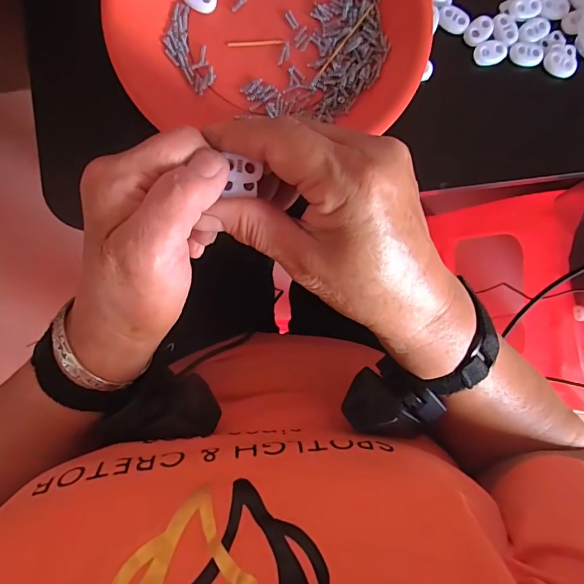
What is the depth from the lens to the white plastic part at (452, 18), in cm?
29.3
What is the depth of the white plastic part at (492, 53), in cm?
29.4
